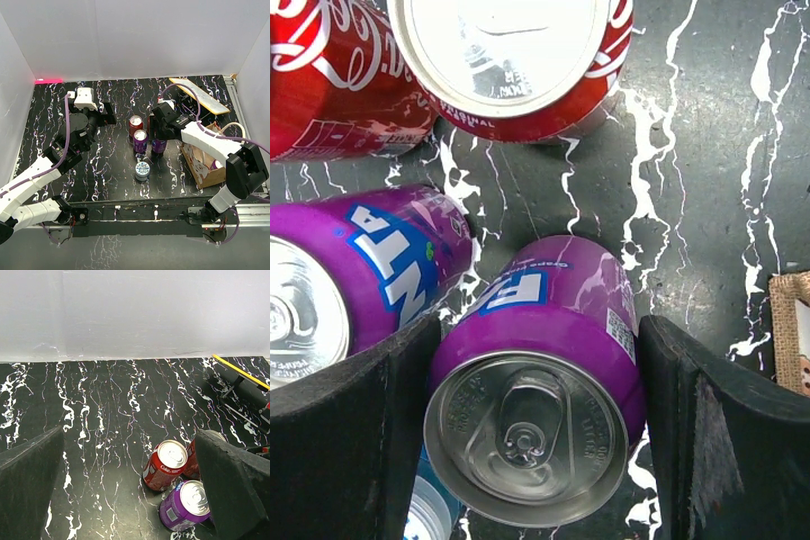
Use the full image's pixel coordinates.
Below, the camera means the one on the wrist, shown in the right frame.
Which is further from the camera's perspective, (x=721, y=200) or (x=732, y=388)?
(x=721, y=200)

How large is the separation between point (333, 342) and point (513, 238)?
4.68 inches

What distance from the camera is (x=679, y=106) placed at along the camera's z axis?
0.209m

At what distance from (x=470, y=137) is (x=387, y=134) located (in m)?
0.053

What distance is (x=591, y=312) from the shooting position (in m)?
0.125

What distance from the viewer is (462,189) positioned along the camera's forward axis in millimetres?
236

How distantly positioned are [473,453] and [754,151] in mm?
186

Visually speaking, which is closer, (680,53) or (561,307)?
(561,307)

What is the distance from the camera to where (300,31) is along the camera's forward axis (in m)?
0.123

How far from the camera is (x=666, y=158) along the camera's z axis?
216 millimetres

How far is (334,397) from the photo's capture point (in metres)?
0.081

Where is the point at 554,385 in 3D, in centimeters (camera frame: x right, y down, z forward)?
(0.4, 2.9, 11.0)

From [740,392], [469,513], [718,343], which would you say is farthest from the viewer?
[469,513]

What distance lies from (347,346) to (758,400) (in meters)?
0.115

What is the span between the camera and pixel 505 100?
111 millimetres

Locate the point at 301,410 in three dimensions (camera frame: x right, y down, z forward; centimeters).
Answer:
(-3.8, 2.2, 7.2)

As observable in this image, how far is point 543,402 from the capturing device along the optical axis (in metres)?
0.110
